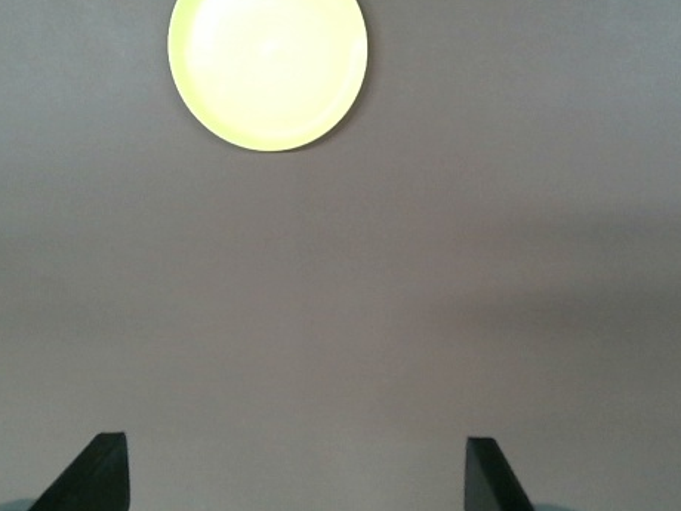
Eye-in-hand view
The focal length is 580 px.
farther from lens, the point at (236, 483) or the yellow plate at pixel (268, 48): the point at (236, 483)
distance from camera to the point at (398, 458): 0.652 m
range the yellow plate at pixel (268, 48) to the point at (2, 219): 0.331 m
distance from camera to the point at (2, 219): 0.593 m
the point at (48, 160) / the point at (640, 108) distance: 0.585 m
